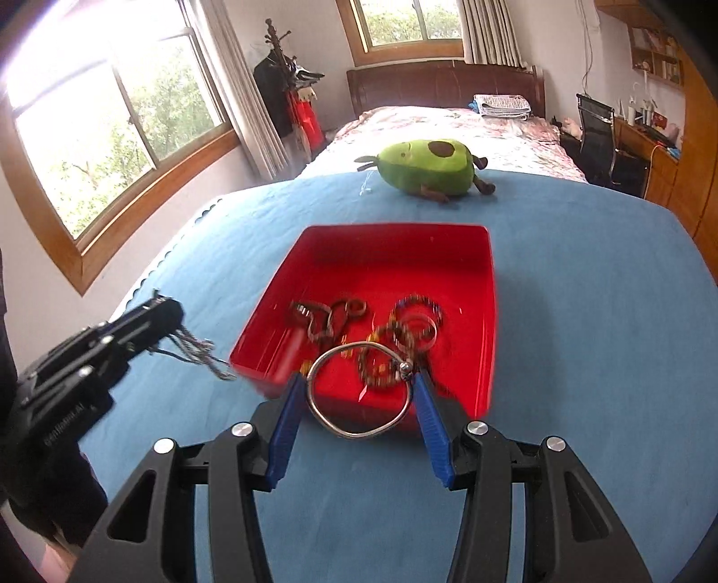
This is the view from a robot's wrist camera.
- the red tray at column 395, row 230 depth: 34.2 centimetres
- depth of the green avocado plush at column 427, row 169: 42.2 centimetres
- measured distance the red tray at column 395, row 230 to the green avocado plush at column 427, row 169: 17.6 centimetres
- camera depth of the surface at column 370, row 164: 48.1 centimetres
